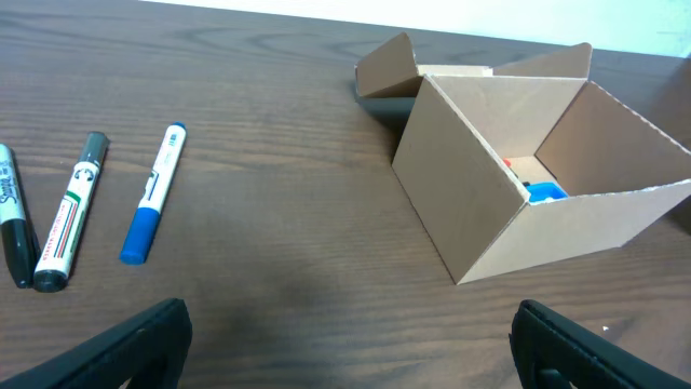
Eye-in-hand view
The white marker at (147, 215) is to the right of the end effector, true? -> No
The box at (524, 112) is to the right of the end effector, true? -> Yes
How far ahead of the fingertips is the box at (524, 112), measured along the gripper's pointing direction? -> 28 cm
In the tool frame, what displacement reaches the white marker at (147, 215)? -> 14 cm to the left, 5 cm down, 14 cm forward
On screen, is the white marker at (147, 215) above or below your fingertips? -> Above
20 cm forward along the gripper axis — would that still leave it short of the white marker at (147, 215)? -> No
